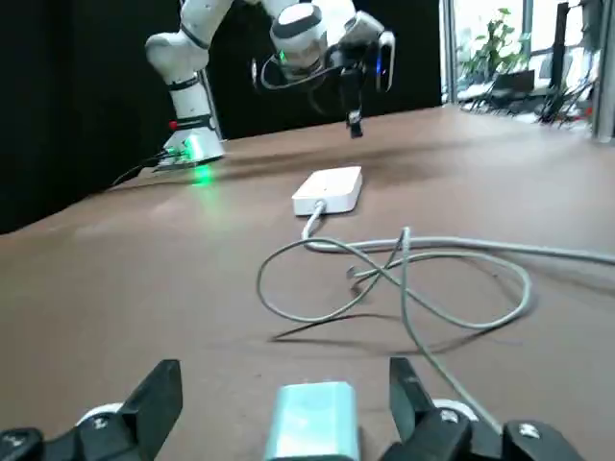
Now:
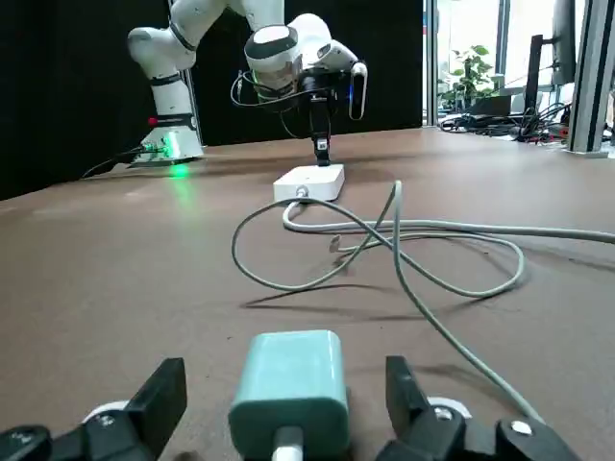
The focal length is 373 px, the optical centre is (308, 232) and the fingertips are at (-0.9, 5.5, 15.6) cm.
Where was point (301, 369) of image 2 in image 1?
[320, 424]
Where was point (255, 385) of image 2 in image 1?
[281, 442]
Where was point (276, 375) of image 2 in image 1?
[299, 430]
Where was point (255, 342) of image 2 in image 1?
[280, 395]
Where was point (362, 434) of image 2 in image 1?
out of view
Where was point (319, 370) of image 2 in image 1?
[335, 426]
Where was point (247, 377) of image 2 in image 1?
[275, 433]
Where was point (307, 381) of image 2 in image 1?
[324, 438]
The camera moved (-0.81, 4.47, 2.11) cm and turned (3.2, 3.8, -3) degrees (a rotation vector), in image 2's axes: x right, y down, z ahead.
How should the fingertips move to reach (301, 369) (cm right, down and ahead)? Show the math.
In image 1: (320, 424)
Lens distortion: small
With the camera's turn undone = (320, 424) rotated by (-3.2, -3.8, 3) degrees = (284, 451)
Disparity in y = 451 - 369 = 82 px
Pixels from centre = 451 - 232 = 219 px
Depth = (focal length * move down - pixels from centre * move ahead) / disparity = (373 * 4.47 - 219 * 2.11) / 82 = (1667.31 - 462.09) / 82 = 1205.22 / 82 = 14.7 cm
Right of the camera = (x - centre x) * depth / focal length = (301 - 308) * 14.7 / 373 = -0.3 cm
Down from the camera = (y - centre y) * depth / focal length = (369 - 232) * 14.7 / 373 = 5.4 cm
From the fingertips = (right, down, depth) - fingertips = (-0.3, 5.4, 14.7) - (-0.9, 5.5, 15.6) = (0.6, -0.1, -0.9) cm
Between the fingers? yes
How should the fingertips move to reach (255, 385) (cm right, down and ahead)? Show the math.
In image 1: (281, 442)
Lens distortion: small
With the camera's turn undone = (281, 442) rotated by (-3.2, -3.8, 3) degrees = (243, 470)
Disparity in y = 470 - 385 = 85 px
Pixels from centre = 470 - 232 = 238 px
Depth = (focal length * move down - pixels from centre * move ahead) / disparity = (373 * 4.47 - 238 * 2.11) / 85 = (1667.31 - 502.18) / 85 = 1165.13 / 85 = 13.7 cm
Right of the camera = (x - centre x) * depth / focal length = (255 - 308) * 13.7 / 373 = -1.9 cm
Down from the camera = (y - centre y) * depth / focal length = (385 - 232) * 13.7 / 373 = 5.6 cm
From the fingertips = (right, down, depth) - fingertips = (-1.9, 5.6, 13.7) - (-0.9, 5.5, 15.6) = (-1.0, 0.1, -1.9) cm
Between the fingers? yes
